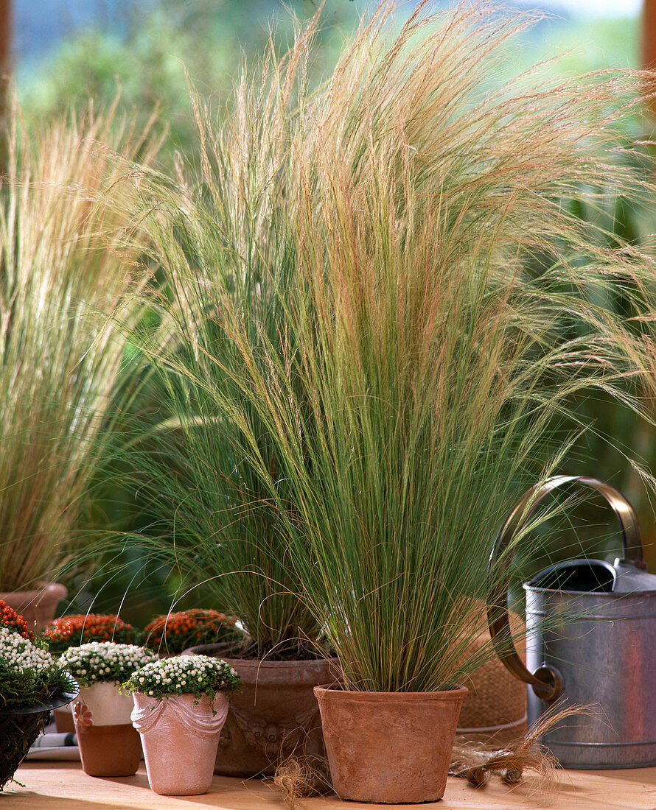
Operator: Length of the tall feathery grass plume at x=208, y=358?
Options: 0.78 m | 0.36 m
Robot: 0.78 m
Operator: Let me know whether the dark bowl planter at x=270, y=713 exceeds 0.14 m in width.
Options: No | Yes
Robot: Yes
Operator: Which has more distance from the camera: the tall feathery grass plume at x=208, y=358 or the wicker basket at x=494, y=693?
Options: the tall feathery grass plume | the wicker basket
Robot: the wicker basket
